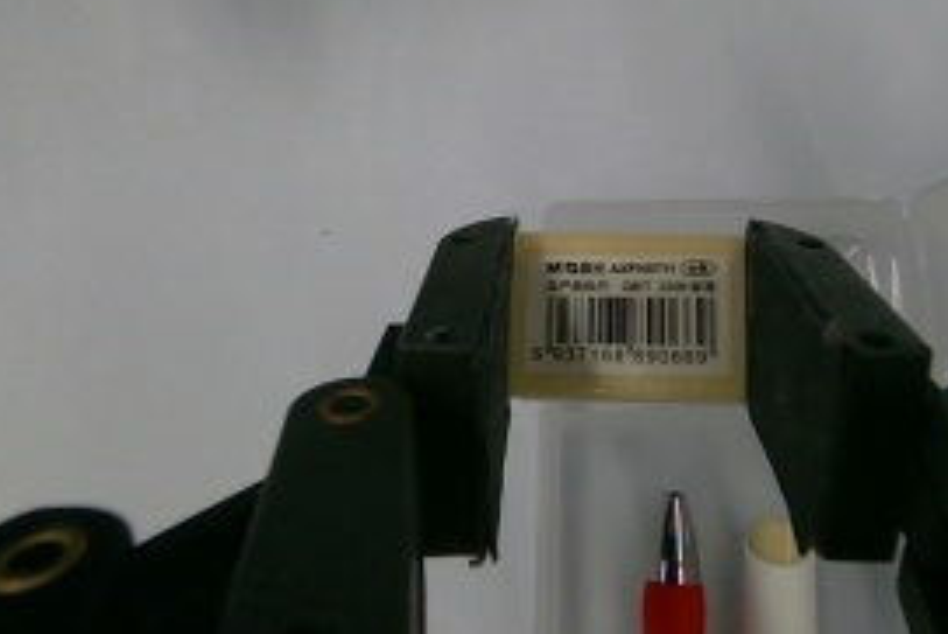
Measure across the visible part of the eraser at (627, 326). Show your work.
Real size ≈ 1.8 cm
Endpoints: (627, 236), (627, 397)
Apparent size = 397 - 236 = 161 px
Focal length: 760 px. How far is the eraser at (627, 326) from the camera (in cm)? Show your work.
Depth = focal length · real size / apparent size = 760 · 1.8 / 161 = 8.5 cm
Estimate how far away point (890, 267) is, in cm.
16.6
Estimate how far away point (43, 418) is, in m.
0.17
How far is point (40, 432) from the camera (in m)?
0.17
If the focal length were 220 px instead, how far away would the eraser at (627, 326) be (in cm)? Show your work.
Depth = focal length · real size / apparent size = 220 · 1.8 / 161 = 2.5 cm
